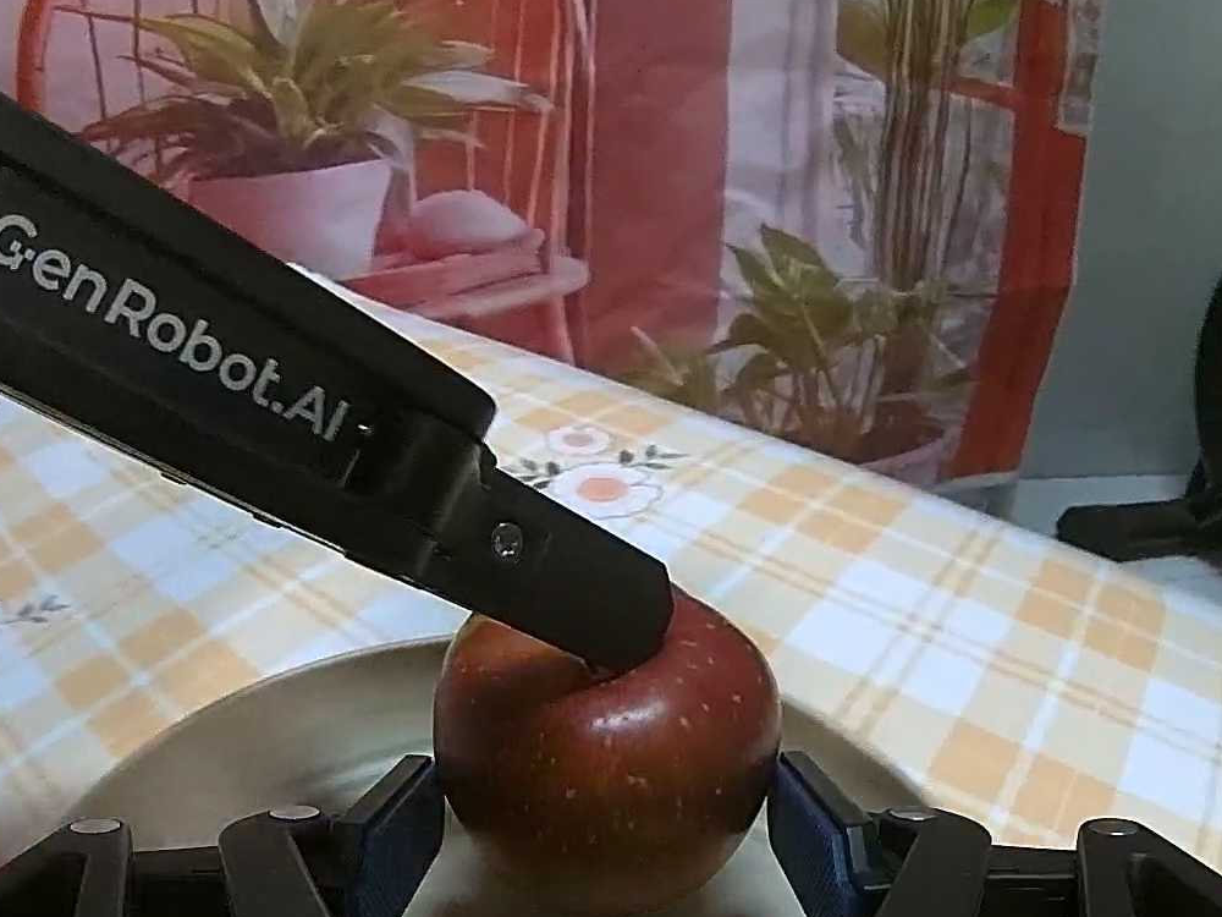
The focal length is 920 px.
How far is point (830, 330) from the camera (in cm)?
76.9
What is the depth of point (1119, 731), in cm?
22.5
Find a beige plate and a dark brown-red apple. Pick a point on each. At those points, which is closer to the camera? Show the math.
Beige plate: pixel (312, 735), depth ≈ 20.1 cm
Dark brown-red apple: pixel (596, 790), depth ≈ 11.8 cm
Compare the depths: 11.8 < 20.1
Closer to the camera: dark brown-red apple
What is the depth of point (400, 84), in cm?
55.8
